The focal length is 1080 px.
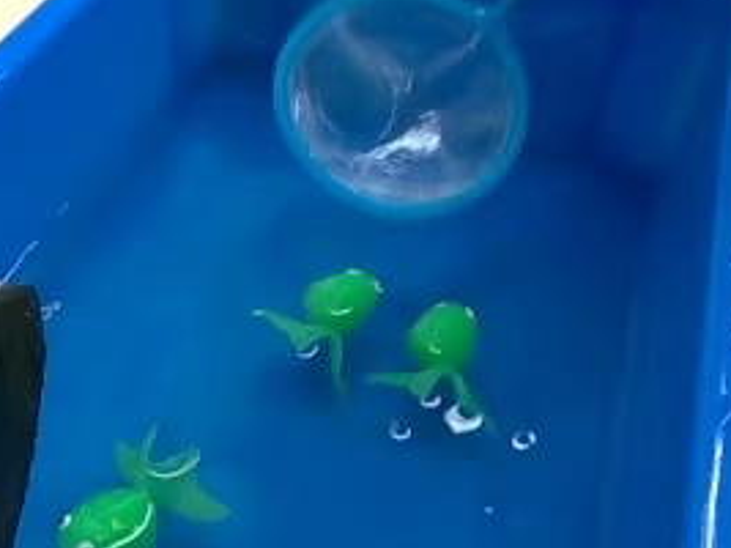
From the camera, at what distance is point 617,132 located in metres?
0.356

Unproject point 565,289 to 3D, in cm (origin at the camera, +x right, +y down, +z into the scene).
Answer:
(5.8, 0.5, 32.1)

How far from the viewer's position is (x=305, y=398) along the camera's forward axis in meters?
0.279

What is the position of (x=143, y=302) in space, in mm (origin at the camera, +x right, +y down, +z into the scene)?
(-63, 8, 301)

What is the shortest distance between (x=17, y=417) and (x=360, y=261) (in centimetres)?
23.4

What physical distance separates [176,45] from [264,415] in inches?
5.69

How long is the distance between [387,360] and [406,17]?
11.9 centimetres

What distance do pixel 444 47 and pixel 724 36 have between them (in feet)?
0.275

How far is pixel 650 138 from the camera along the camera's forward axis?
1.154 ft

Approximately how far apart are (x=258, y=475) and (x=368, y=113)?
137 mm

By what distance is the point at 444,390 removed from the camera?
0.932ft

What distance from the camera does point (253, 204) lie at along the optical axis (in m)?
0.340

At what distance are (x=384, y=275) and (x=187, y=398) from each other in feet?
0.241

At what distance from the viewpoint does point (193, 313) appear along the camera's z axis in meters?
0.298

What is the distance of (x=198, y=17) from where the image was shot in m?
0.365

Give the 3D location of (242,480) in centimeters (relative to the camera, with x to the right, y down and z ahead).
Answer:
(-3.0, 5.0, 25.6)

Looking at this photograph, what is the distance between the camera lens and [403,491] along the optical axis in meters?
0.259

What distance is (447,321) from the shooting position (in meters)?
0.290
